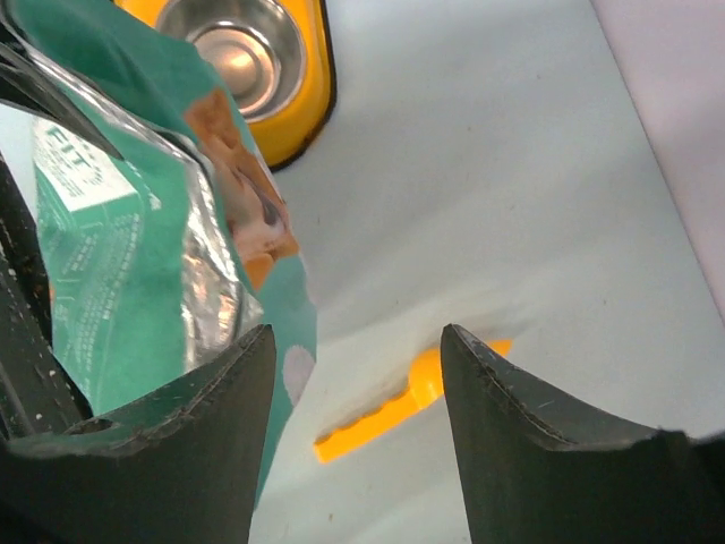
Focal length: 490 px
Depth estimate for the point at (605, 431), please.

That's 6.8 centimeters.

Measure how far the point at (84, 159) and the point at (361, 367) are from each other.

Somewhere around 36.6 centimeters.

What's the length of the vector from the point at (605, 431) to the point at (393, 367)?

Approximately 46.5 centimeters.

Does the camera see the point at (84, 159) at a greater distance than the point at (361, 367)? True or false?

False

The point at (27, 50) is how far from the point at (499, 296)?

Straight line: 50.8 centimeters.

Is the gap between the camera and the point at (499, 296) smaller than 130 centimeters? True or false?

True

Need to know the nearer one: the point at (393, 367) or the point at (27, 50).

The point at (27, 50) is nearer the lens.

